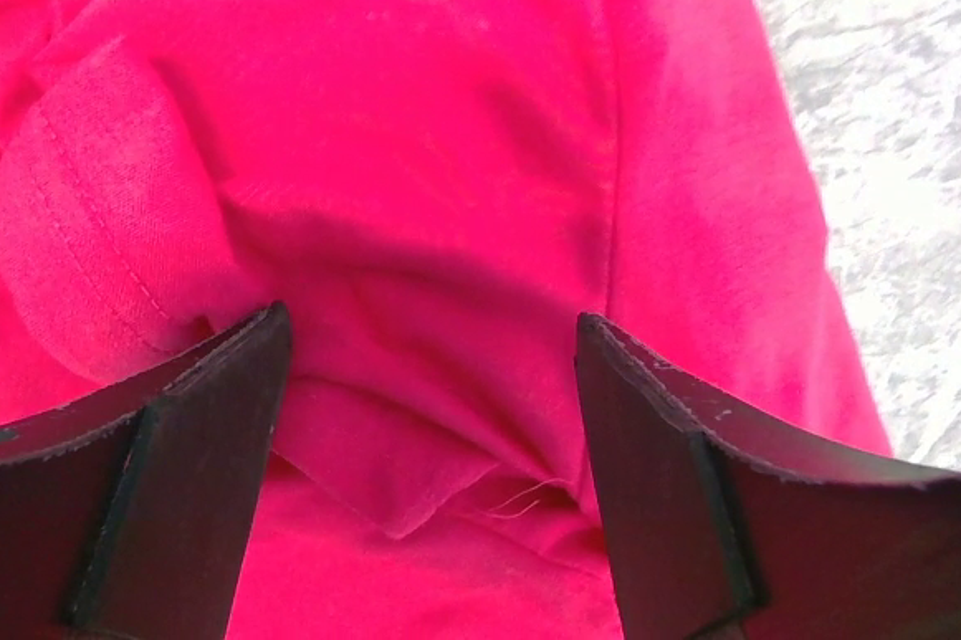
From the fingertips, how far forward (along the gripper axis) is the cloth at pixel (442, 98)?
About 3.9 centimeters.
